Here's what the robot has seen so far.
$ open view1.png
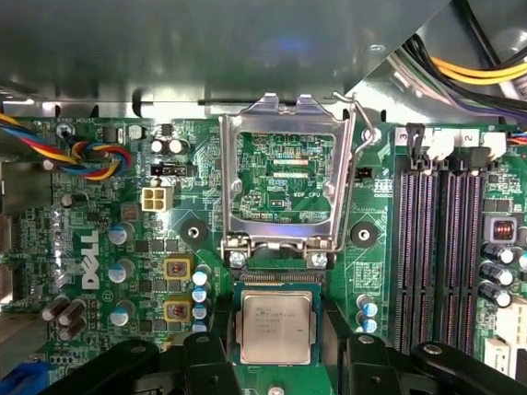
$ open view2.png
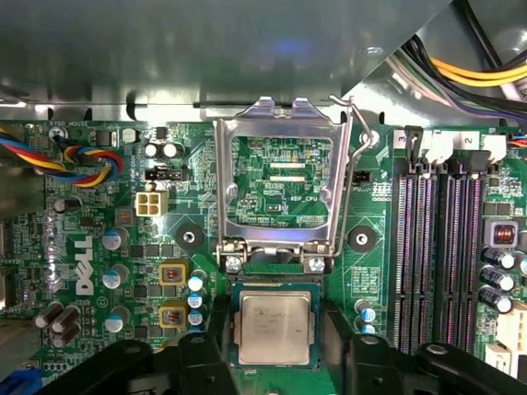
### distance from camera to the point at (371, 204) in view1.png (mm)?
Approx. 161 millimetres.

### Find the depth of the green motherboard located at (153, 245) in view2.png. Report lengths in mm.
Approx. 158 millimetres.

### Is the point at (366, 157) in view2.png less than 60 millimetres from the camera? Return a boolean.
False

